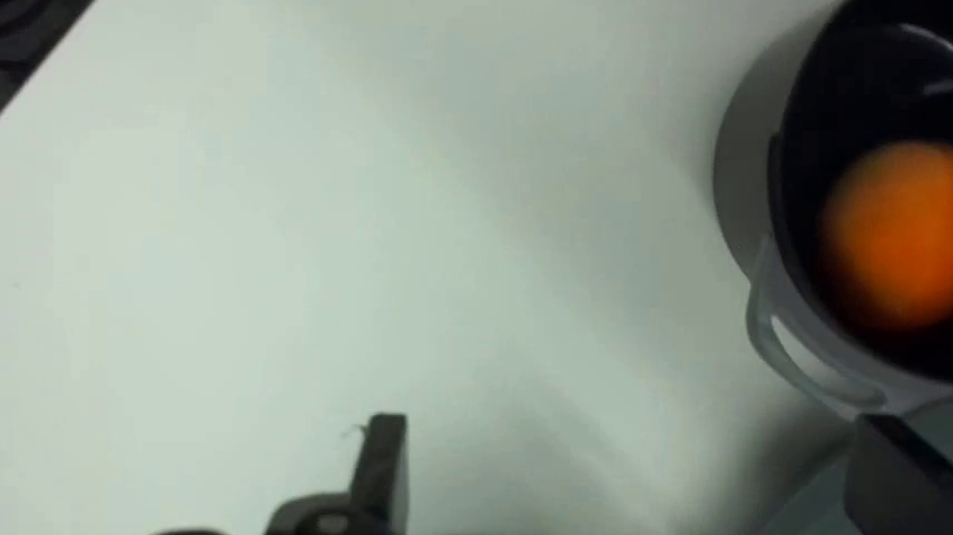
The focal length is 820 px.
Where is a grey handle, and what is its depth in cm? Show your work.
Position in the image: (891, 392)
Endpoints: (752, 288), (904, 413)
Size in pixels = √((904 − 752)² + (413 − 288)²) = 197 px
Physical size ≈ 5.2 cm
Distance from the camera = focal length × physical size / size in pixels = 820 × 5.2 / 197 = 21.6 cm
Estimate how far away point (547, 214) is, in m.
0.30
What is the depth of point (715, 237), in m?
0.30
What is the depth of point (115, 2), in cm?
28.6
